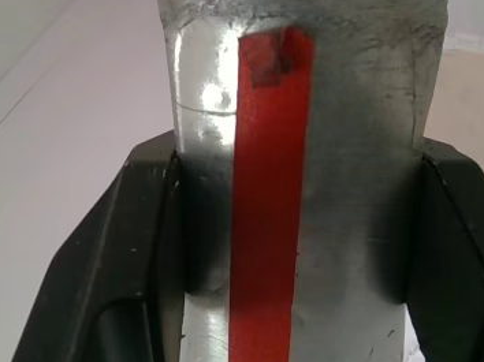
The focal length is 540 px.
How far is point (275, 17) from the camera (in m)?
0.066
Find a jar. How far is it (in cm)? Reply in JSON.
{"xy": [298, 59], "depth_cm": 6.6}
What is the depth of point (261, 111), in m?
0.068
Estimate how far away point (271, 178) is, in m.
0.071
